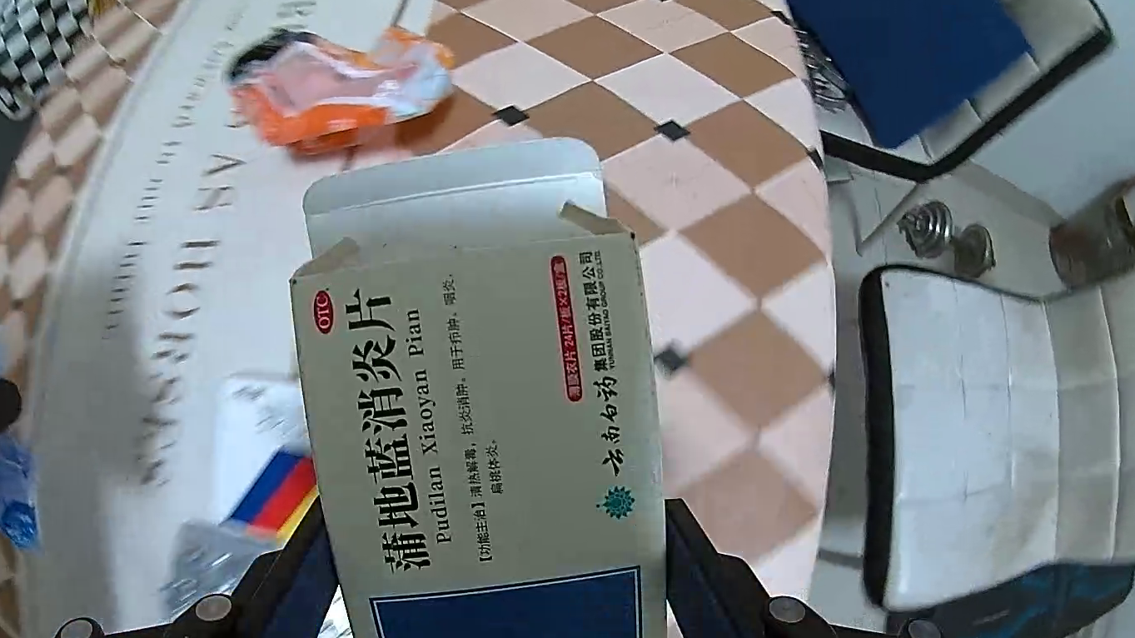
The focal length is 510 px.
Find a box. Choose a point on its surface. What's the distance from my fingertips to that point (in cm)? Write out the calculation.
Where the fingertips would meet: pixel (505, 511), depth ≈ 12.9 cm
Box: pixel (487, 439), depth ≈ 9.8 cm
Ahead = object depth - fingertip depth = 9.8 - 12.9 = -3.1 cm
Right of the fingertips ≈ -0.4 cm
Down from the fingertips ≈ -2.3 cm
Total distance = √(ahead² + right² + down²) = √((-3.1)² + (-0.4)² + (-2.3)²) = 3.9 cm
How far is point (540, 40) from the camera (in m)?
0.257
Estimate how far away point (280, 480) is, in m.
0.216
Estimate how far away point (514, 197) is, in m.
0.118
